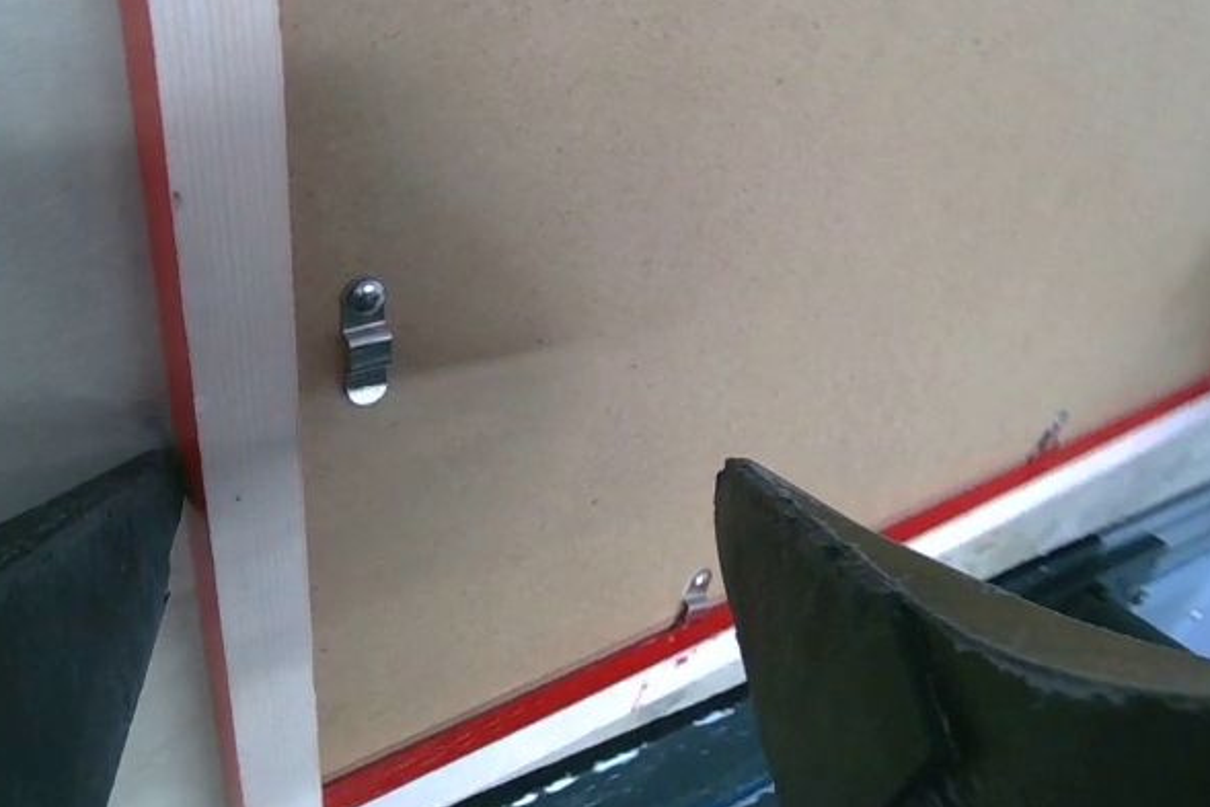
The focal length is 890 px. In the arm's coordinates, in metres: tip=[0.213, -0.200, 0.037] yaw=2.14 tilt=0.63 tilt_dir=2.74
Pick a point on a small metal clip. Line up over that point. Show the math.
Small metal clip: at (364, 294)
Spot straight below the gripper: (387, 403)
Offset right in the image ≈ -0.003 m
Offset up in the image ≈ 0.025 m
Image right, in the arm's axes = (cos(yaw), sin(yaw)) = (cos(2.14), sin(2.14)) = (-0.539, 0.842)
Image up, in the arm's axes = (-sin(yaw), cos(yaw)) = (-0.842, -0.539)
Move = offset right * image right + offset up * image up = -0.003 * (-0.539, 0.842) + 0.025 * (-0.842, -0.539) = (-0.019, -0.016) m
Target = tip + move = (0.213, -0.200) + (-0.019, -0.016) = (0.194, -0.216) m
Distance to move = sqrt((-0.019)^2 + (-0.016)^2) = 0.025 m
Lined up before moving (within 0.02 m)? 0.025 >= 0.02, so no
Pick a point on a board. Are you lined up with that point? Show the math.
Board: at (812, 126)
Spot straight below the gripper: (387, 403)
Offset right in the image ≈ 0.101 m
Offset up in the image ≈ 0.041 m
Image right, in the arm's axes = (cos(yaw), sin(yaw)) = (cos(2.14), sin(2.14)) = (-0.539, 0.842)
Image up, in the arm's axes = (-sin(yaw), cos(yaw)) = (-0.842, -0.539)
Move = offset right * image right + offset up * image up = 0.101 * (-0.539, 0.842) + 0.041 * (-0.842, -0.539) = (-0.089, 0.063) m
Target = tip + move = (0.213, -0.200) + (-0.089, 0.063) = (0.124, -0.137) m
Distance to move = sqrt((-0.089)^2 + 0.063^2) = 0.109 m
Lined up (within 0.02 m)? 0.109 >= 0.02, so no
